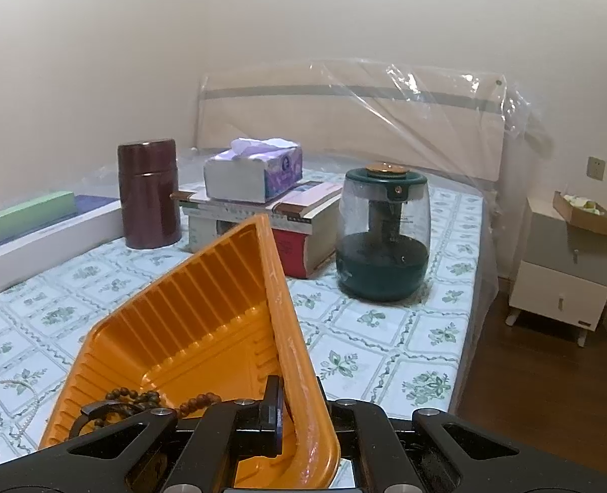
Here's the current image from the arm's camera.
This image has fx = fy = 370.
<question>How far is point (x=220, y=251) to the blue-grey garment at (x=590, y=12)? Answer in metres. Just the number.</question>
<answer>Blue-grey garment not found</answer>
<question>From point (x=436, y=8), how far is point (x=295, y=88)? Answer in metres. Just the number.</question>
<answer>0.768</answer>
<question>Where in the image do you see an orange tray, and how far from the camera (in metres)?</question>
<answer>(x=192, y=319), 0.322 m</answer>
